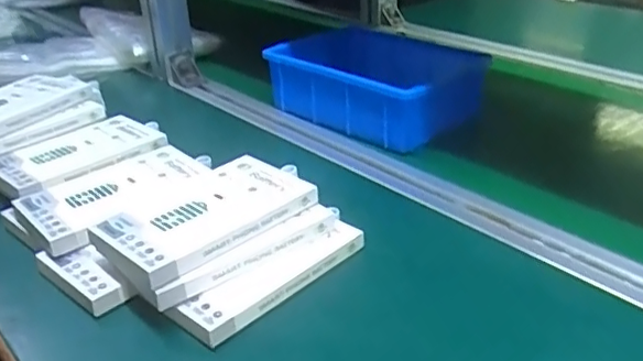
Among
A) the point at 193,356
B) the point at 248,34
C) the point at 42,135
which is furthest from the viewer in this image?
the point at 248,34

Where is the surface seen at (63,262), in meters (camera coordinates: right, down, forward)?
(-0.173, 0.055, 0.430)

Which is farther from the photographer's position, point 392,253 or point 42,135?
point 42,135

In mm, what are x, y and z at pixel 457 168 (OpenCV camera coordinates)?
(130, -11, 613)

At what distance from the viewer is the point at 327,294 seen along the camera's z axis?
420 millimetres

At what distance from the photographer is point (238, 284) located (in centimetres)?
40.8

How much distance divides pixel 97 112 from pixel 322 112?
0.719ft

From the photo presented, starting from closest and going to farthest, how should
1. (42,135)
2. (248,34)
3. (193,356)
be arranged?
1. (193,356)
2. (42,135)
3. (248,34)

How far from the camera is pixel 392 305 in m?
0.429

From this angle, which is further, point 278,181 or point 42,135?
point 42,135

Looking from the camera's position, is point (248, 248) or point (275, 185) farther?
point (275, 185)

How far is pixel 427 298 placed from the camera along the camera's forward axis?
1.420ft

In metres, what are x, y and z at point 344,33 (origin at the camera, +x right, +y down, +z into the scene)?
(0.025, -0.164, 0.715)

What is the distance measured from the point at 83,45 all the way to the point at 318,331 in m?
0.599

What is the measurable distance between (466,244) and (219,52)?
0.553 metres

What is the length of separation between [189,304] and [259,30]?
0.556 metres

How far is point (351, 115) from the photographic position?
2.036 feet

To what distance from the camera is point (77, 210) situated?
18.84 inches

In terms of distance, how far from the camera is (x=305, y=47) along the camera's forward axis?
2.289 feet

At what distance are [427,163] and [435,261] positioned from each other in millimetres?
177

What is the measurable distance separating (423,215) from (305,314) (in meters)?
0.119

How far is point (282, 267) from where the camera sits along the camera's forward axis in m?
0.419

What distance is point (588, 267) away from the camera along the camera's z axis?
0.431 meters
